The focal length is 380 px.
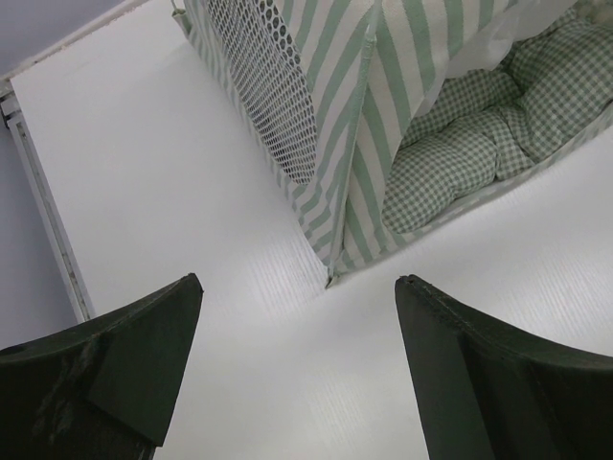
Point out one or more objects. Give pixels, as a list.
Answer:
- grey mesh panel (268, 77)

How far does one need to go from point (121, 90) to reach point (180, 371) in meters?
0.468

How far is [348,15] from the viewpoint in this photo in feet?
0.542

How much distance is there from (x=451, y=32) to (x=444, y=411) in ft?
0.542

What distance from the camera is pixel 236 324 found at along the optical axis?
0.437m

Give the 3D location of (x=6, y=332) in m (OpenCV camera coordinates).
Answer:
(-0.341, 0.110, 0.417)

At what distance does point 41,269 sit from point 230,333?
0.931 ft

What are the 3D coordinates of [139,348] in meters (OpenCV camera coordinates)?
(-0.047, 0.031, 0.103)

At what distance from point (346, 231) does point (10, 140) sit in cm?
54.6

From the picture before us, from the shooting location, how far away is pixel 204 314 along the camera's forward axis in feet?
1.455

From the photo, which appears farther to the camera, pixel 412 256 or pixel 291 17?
pixel 412 256

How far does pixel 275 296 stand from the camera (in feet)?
1.424

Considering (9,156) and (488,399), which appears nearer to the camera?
(488,399)

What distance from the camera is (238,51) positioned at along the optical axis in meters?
0.315

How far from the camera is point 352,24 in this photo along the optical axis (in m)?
0.165

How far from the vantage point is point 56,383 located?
7.0 cm

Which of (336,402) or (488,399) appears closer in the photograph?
(488,399)

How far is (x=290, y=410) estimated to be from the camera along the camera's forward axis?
0.420 metres
